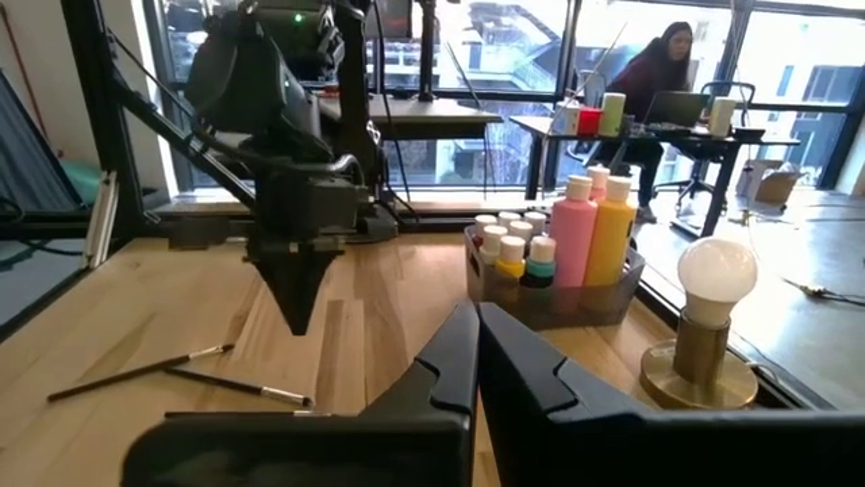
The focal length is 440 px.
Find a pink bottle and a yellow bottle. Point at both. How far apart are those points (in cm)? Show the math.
Pink bottle: at (575, 210), depth ≈ 48.5 cm
Yellow bottle: at (616, 211), depth ≈ 48.8 cm
Difference in the image plane ≈ 4.8 cm
Depth difference = 48.8 - 48.5 = 0.3 cm
Total distance = sqrt(difference in the image plane^2 + depth difference^2) = sqrt(4.8^2 + 0.3^2) = 4.8 cm
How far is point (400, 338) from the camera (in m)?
0.48
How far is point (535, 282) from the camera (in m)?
0.49
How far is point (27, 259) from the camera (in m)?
0.60
